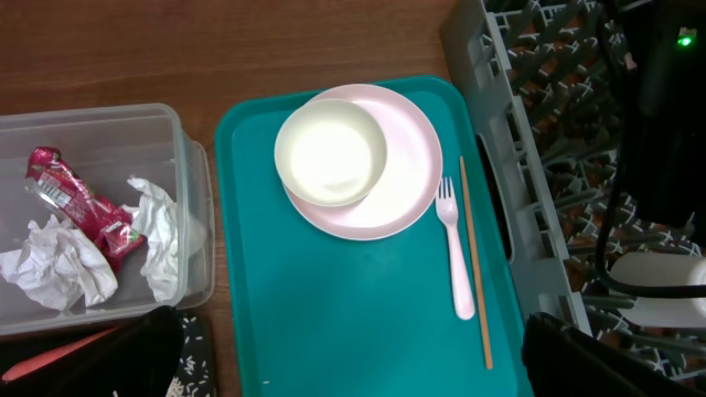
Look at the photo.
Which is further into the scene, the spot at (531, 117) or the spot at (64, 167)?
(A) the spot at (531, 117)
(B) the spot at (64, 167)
A
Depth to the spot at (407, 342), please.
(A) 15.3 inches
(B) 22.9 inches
A
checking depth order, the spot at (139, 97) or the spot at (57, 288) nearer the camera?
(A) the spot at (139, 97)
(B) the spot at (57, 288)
B
